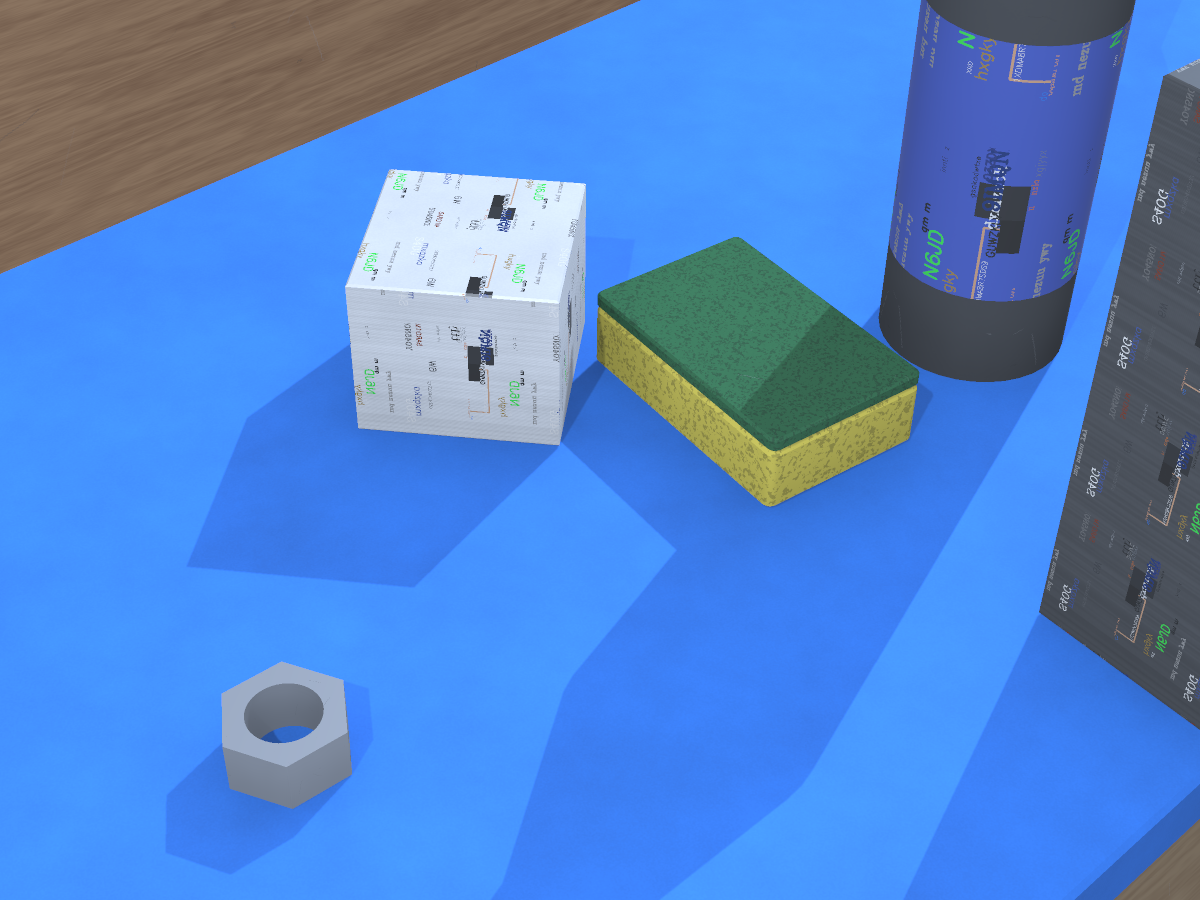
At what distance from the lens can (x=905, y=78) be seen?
0.942m

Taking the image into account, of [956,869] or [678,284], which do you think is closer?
[956,869]

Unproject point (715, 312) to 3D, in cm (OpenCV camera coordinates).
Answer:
(4.5, -5.3, 73.3)

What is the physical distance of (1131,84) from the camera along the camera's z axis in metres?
0.940

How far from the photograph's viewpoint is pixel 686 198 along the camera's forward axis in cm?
85.6

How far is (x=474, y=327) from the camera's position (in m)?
0.690

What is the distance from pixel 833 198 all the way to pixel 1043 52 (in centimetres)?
20.5

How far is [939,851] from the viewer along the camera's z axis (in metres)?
0.579

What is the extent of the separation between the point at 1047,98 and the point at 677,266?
162mm

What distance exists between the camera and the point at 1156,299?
556 mm

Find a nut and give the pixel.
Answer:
(289, 761)

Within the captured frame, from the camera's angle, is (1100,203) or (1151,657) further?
(1100,203)

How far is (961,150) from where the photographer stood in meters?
0.695

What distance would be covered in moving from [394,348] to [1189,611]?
0.973 feet

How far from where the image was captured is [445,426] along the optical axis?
723 mm

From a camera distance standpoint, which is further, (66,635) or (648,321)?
(648,321)

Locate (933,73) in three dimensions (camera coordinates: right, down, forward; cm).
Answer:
(12.2, -13.8, 68.9)

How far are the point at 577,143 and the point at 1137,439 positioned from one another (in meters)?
0.381
